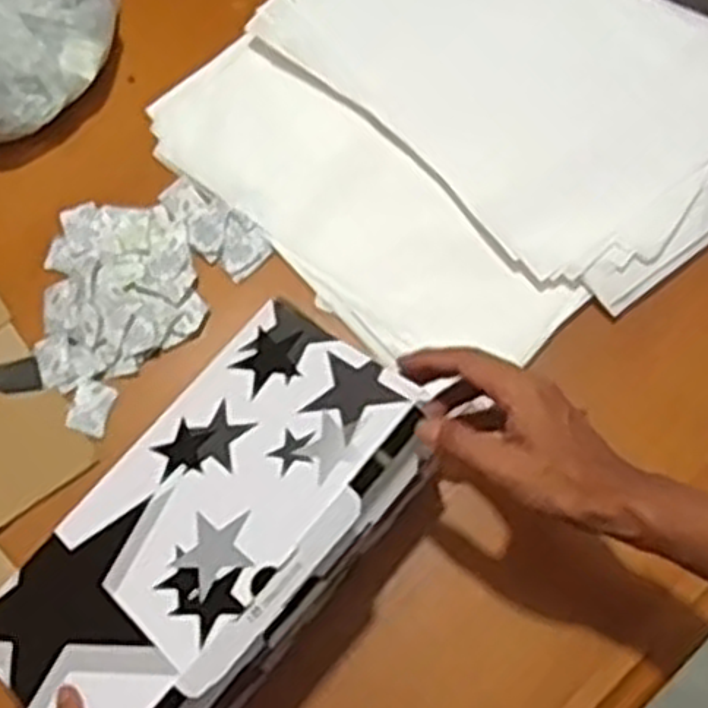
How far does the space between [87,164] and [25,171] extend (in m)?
0.052

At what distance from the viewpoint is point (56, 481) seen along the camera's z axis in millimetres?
737

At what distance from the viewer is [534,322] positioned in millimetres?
762

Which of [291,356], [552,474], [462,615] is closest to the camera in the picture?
[552,474]

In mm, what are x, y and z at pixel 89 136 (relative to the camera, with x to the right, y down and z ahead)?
(-226, -186, 839)

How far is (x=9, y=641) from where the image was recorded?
590mm

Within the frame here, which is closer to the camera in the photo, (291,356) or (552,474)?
(552,474)

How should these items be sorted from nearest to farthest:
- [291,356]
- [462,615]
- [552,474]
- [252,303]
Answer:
[552,474], [291,356], [462,615], [252,303]

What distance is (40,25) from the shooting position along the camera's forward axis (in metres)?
0.788

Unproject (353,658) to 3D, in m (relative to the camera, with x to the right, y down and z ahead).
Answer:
(-0.001, 0.207, 0.700)

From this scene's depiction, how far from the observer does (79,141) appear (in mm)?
839

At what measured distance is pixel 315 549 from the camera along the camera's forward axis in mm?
564

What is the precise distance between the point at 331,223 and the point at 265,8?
19.6 cm

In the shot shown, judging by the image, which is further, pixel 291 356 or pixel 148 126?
pixel 148 126

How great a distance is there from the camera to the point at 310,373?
2.054 ft

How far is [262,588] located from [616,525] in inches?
7.75

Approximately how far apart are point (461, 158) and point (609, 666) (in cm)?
39.2

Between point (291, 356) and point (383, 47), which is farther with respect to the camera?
point (383, 47)

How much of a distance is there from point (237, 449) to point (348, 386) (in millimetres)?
78

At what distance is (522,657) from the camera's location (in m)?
0.702

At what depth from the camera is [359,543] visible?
636mm

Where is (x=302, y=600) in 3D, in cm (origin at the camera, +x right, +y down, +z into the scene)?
(-3.2, 14.8, 61.7)

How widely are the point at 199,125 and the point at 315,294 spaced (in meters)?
0.175
